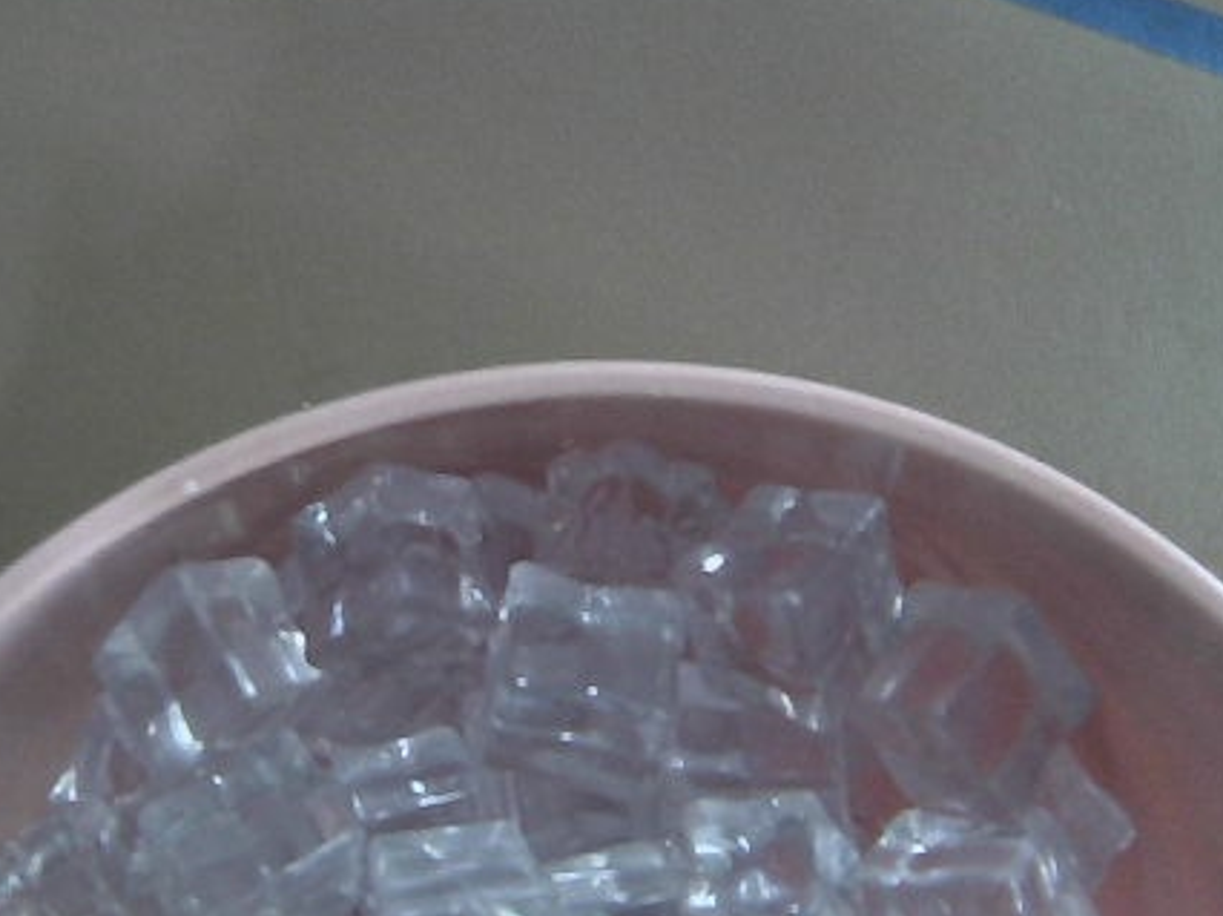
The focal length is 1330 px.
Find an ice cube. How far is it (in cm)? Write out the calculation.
Pixel: (199, 667)
Opposite edges: (104, 707), (285, 613)
Size in the image = sqrt((285 - 104)**2 + (707 - 613)**2) = 204 px
True size ~ 2.9 cm
Distance = focal length * true size / size in the image = 1330 * 2.9 / 204 = 18.9 cm
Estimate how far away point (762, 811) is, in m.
0.17
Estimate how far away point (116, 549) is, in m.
0.14
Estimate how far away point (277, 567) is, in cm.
18.8
